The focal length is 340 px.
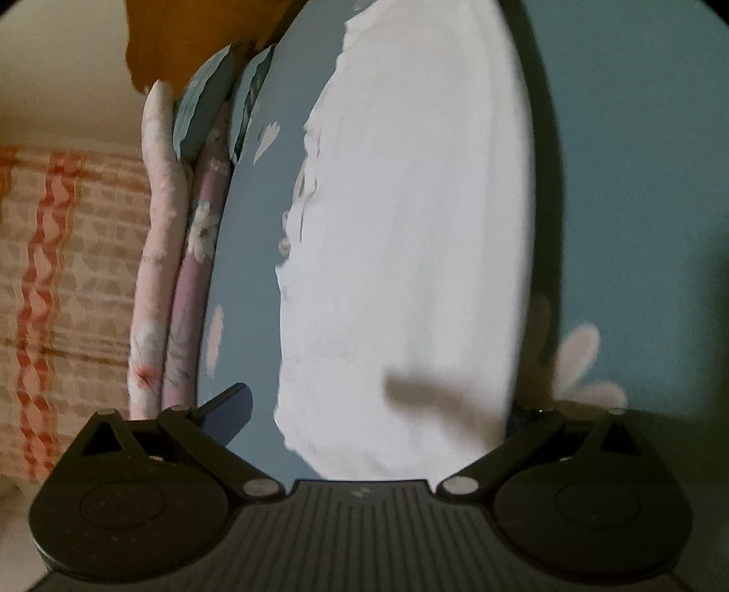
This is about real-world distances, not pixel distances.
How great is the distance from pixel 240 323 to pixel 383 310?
348 millimetres

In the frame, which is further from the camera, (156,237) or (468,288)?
(156,237)

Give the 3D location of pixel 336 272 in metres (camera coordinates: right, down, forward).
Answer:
(-0.018, -0.026, 0.252)

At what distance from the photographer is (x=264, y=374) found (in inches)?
14.60

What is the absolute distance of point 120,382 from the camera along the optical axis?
5.994 feet

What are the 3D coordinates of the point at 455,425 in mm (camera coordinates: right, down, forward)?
(40, 49, 133)

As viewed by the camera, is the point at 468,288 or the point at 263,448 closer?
the point at 468,288

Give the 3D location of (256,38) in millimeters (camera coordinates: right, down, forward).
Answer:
(-330, -859, 790)

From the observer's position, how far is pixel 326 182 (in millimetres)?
295

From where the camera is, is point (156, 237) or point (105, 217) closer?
point (156, 237)

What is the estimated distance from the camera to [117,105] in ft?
4.560

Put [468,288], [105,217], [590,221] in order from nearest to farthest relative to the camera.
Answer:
[590,221] < [468,288] < [105,217]

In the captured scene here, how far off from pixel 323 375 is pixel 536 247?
168mm

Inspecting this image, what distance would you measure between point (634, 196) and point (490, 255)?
2.65 inches

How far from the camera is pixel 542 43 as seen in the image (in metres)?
0.120

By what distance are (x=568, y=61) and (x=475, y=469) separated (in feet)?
0.589

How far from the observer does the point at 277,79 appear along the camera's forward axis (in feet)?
2.099

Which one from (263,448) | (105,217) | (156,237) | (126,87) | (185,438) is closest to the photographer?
(185,438)

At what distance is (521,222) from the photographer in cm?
12.5

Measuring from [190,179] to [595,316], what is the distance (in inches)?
39.22

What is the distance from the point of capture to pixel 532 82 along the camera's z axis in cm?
12.8

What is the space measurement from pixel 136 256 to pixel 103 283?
0.297 m

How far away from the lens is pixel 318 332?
26.1 cm
